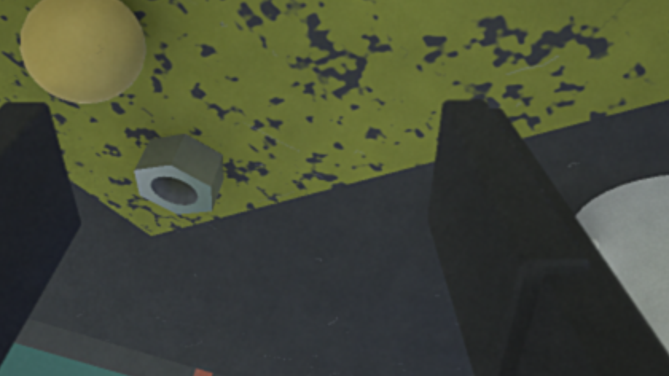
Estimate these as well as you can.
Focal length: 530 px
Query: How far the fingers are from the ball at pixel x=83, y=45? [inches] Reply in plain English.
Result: I estimate 4.6 inches.
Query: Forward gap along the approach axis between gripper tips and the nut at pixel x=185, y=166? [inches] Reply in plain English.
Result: 5.4 inches.
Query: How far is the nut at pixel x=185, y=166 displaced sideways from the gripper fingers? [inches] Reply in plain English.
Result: Maybe 2.0 inches left.
